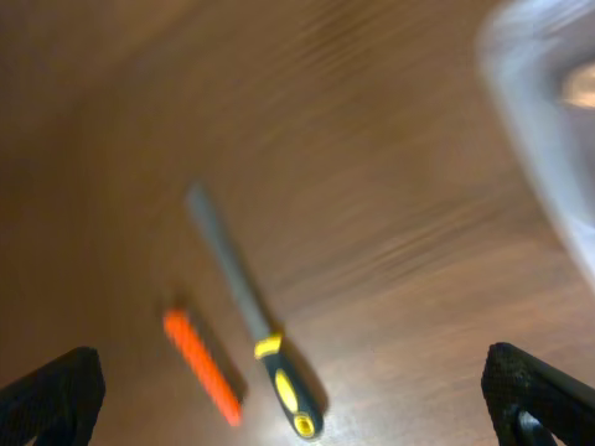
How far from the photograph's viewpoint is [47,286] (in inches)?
16.90

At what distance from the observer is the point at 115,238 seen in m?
0.391

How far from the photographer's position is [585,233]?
28.4cm

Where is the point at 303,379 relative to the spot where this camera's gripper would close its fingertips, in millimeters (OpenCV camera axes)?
(6, 112, 277)

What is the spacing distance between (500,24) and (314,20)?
12.8 centimetres

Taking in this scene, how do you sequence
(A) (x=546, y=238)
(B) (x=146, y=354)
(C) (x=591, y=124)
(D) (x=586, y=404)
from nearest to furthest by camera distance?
1. (D) (x=586, y=404)
2. (C) (x=591, y=124)
3. (A) (x=546, y=238)
4. (B) (x=146, y=354)

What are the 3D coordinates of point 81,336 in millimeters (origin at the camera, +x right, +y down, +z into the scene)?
(-235, 123, 433)

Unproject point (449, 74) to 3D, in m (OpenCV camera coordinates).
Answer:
(0.107, -0.105, 0.284)

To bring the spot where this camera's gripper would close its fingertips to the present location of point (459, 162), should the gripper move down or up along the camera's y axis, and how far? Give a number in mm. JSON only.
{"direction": "up", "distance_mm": 78}

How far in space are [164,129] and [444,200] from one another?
240mm

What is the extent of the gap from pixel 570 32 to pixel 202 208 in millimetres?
301

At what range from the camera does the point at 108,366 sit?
0.433 meters

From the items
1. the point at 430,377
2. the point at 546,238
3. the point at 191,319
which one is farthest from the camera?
the point at 191,319

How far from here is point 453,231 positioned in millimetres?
307

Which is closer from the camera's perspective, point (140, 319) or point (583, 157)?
point (583, 157)

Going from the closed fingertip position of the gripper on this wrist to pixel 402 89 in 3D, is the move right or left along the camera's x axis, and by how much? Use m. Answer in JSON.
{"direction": "right", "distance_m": 0.077}

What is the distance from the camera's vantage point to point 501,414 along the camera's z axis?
88 millimetres

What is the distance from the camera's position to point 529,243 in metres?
0.295

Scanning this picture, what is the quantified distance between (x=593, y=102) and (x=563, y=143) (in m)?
0.030

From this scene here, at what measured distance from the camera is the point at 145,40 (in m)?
0.336

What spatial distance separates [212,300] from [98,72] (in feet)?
0.751

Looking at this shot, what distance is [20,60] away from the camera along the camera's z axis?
14.65 inches

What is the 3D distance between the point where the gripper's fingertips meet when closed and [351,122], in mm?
244

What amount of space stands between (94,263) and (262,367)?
0.649 feet

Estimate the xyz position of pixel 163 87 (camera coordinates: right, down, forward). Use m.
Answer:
(-0.114, -0.115, 0.342)

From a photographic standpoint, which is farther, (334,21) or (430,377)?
(430,377)

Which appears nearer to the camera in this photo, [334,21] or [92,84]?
[334,21]
